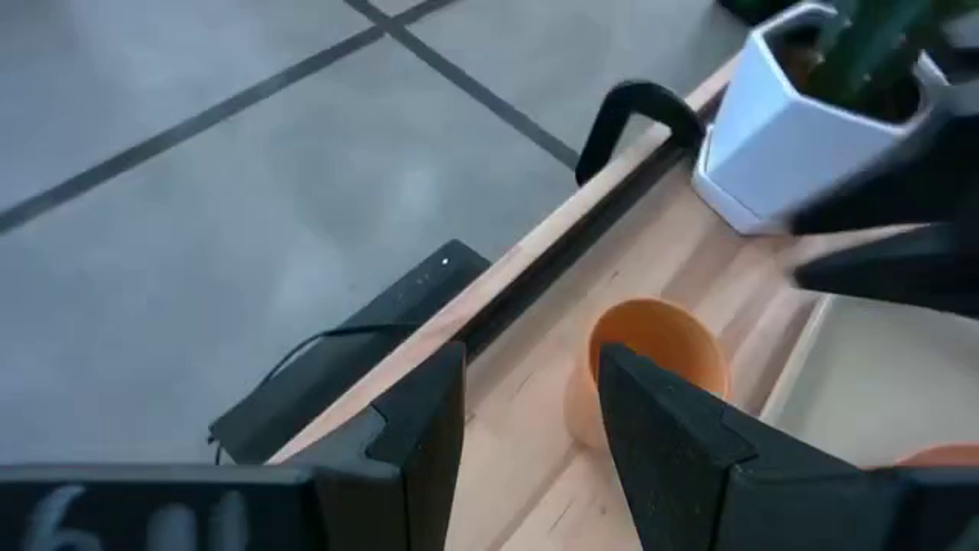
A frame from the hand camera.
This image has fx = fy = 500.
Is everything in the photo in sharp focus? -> No, some parts are blurred, especially the dark shapes close to the camera at the right edge.
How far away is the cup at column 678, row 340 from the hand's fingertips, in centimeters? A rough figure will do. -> roughly 20 centimeters
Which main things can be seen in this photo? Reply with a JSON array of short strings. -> ["orange cup", "white pot with a green plant", "wooden surface", "pale tray", "black gripper jaws", "black handle-like bracket", "flat black object with a cable", "grey tiled floor"]
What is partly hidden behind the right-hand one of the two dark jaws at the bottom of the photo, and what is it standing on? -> An orange cup is partly hidden there, standing on a wooden surface.
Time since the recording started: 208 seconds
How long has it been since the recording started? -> It has been 208 seconds since the recording started.
